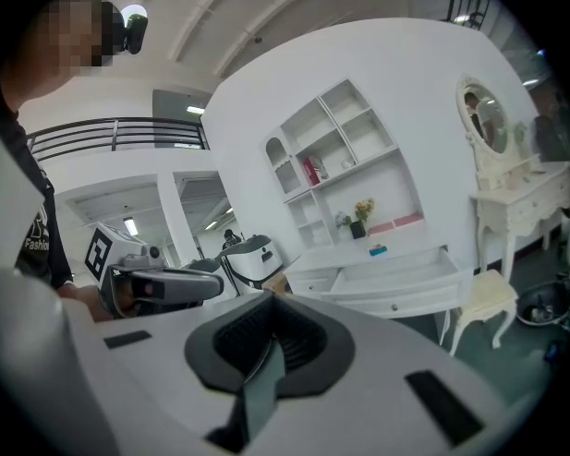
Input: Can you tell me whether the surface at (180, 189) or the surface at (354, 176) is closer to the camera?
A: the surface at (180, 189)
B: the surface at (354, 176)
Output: B
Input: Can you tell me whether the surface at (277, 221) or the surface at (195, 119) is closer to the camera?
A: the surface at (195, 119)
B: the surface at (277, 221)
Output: B
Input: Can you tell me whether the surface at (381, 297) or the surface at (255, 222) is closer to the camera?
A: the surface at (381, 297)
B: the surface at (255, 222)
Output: A
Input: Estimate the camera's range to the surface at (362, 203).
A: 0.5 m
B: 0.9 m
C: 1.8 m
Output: B
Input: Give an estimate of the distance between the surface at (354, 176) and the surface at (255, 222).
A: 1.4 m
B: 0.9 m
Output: A
